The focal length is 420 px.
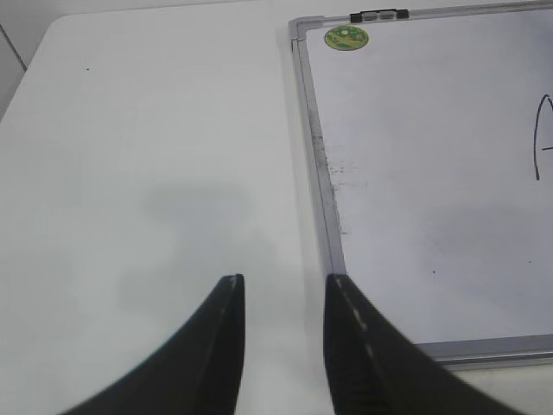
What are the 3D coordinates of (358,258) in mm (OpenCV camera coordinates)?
(65, 53, 340)

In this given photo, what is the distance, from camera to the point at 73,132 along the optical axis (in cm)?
45.8

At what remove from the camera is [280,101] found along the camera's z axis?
0.47 m

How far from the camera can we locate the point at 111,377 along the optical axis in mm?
299

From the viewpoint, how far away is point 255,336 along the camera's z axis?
1.016 feet

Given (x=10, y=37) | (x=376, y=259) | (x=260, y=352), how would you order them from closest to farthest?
1. (x=260, y=352)
2. (x=376, y=259)
3. (x=10, y=37)

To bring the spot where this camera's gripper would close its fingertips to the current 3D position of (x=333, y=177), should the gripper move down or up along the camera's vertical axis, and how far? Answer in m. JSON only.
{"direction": "up", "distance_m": 0.050}

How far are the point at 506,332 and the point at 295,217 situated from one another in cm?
17.9

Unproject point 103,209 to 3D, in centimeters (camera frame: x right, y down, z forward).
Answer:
(-15.9, 1.5, 39.1)

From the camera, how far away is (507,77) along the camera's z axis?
0.47 metres

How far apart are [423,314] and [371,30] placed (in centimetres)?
36.9

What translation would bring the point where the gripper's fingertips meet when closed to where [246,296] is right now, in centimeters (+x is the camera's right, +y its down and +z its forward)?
(-2.6, 4.5, 20.9)

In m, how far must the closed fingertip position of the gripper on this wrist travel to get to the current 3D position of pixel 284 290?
0.21

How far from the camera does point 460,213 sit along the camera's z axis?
361 mm

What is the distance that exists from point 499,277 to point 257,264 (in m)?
0.18

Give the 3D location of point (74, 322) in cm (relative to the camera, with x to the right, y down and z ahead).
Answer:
(-15.3, 9.8, 32.5)

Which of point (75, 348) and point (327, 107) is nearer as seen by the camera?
point (75, 348)

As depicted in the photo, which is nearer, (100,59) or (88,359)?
(88,359)

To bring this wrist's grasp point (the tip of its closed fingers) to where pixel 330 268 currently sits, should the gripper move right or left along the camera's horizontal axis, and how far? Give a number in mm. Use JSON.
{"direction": "right", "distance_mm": 40}

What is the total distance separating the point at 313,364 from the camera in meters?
0.30

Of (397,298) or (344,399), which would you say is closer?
(344,399)

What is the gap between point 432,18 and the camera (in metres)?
0.54

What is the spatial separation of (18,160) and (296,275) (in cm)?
31.2

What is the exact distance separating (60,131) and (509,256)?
0.45 metres

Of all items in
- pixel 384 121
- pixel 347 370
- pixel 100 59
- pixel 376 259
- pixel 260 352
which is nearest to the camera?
pixel 347 370

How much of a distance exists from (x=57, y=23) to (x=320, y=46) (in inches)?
14.65

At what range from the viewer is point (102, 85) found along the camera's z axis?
506 mm
